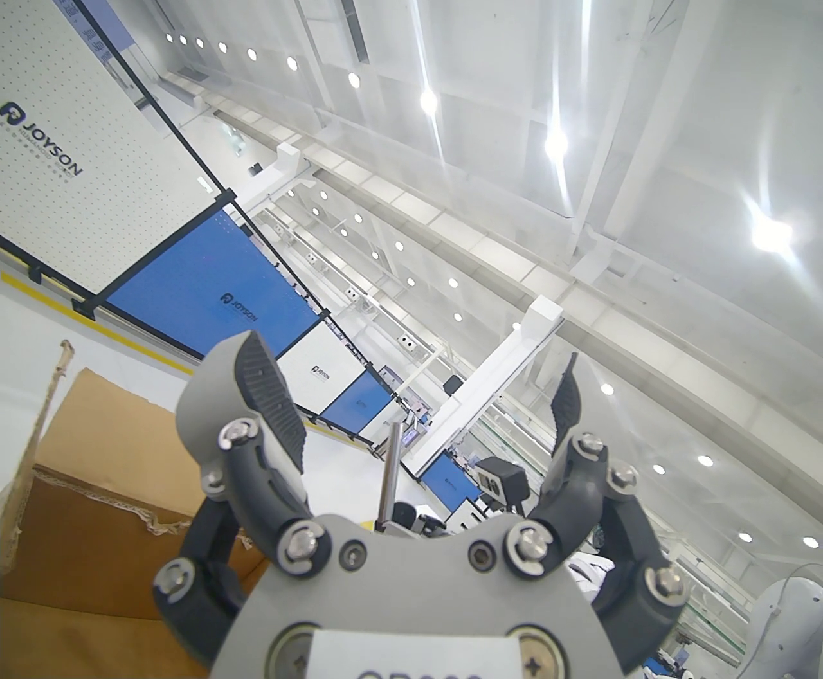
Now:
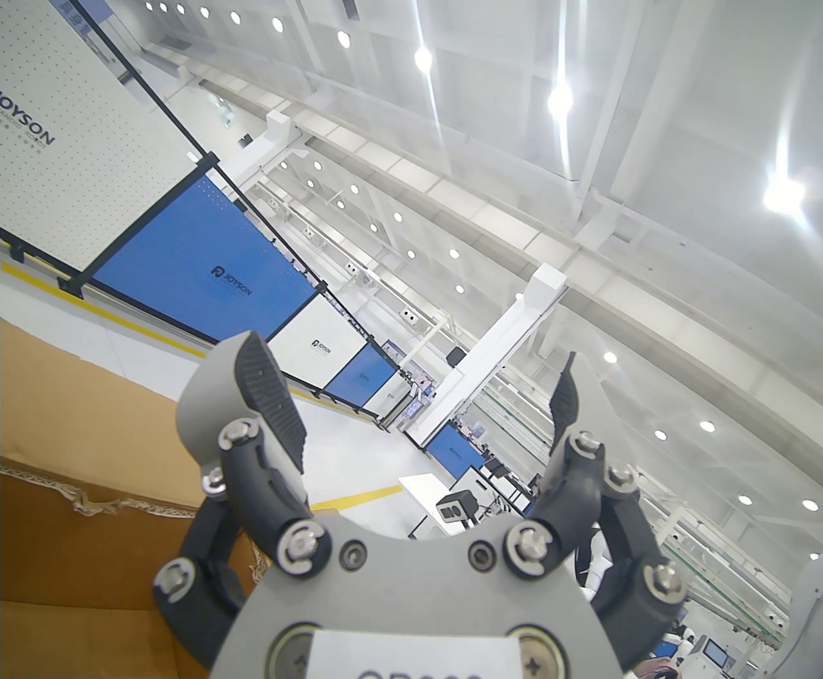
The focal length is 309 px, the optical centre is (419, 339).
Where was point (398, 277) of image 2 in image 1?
[397, 304]
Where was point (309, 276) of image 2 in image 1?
[310, 301]
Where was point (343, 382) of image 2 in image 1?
[339, 408]
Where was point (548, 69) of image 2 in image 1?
[544, 115]
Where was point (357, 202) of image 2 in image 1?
[360, 230]
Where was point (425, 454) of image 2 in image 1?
[420, 484]
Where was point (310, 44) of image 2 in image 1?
[323, 83]
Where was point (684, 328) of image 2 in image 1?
[678, 362]
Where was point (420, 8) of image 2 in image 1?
[427, 55]
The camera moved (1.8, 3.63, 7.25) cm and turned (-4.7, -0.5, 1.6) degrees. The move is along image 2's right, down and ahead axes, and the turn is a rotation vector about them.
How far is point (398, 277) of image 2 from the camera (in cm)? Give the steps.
In image 1: (397, 304)
Lens distortion: small
With the camera's turn undone = (397, 304) rotated by (4.7, 0.5, -1.6) degrees = (398, 279)
Disparity in y = 279 - 277 = 2 px, too small to triangulate
Depth by eye ≈ 1144.4 cm
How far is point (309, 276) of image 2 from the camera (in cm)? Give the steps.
In image 1: (310, 301)
Lens distortion: small
With the camera's turn undone = (310, 301) rotated by (4.7, 0.5, -1.6) degrees = (310, 278)
Disparity in y = 278 - 276 = 2 px, too small to triangulate
Depth by eye ≈ 296.6 cm
